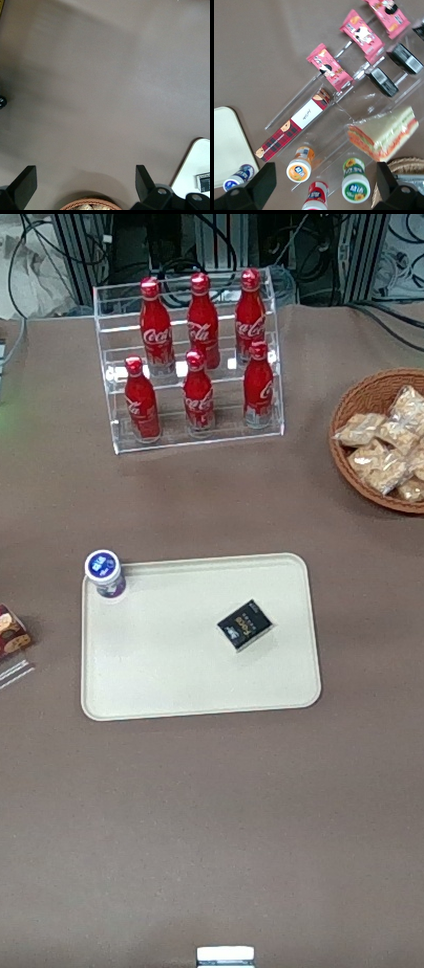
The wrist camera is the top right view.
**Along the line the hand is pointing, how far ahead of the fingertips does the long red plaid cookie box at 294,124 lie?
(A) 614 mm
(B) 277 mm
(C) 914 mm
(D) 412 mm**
B

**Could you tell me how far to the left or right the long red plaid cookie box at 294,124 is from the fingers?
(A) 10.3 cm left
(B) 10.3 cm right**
A

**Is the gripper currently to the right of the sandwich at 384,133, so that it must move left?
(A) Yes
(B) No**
B

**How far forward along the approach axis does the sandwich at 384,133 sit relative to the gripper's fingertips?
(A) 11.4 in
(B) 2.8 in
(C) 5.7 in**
C

